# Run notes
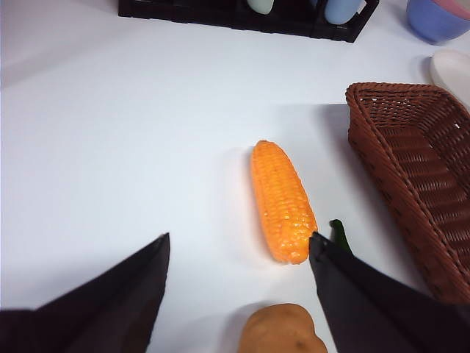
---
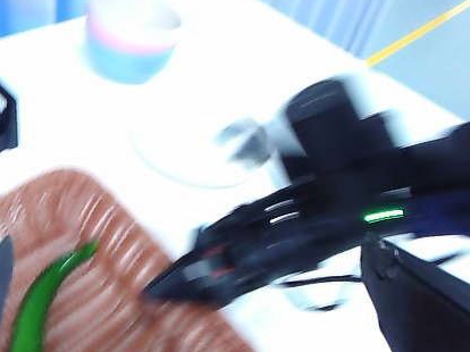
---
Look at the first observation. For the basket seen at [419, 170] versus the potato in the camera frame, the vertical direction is up.
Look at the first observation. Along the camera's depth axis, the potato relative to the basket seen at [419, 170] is closer.
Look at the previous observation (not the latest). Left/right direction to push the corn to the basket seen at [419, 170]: right.
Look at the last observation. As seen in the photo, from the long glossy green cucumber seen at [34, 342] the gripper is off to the right.
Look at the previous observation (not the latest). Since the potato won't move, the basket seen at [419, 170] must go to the left in the image to meet it.
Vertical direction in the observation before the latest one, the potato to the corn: up.
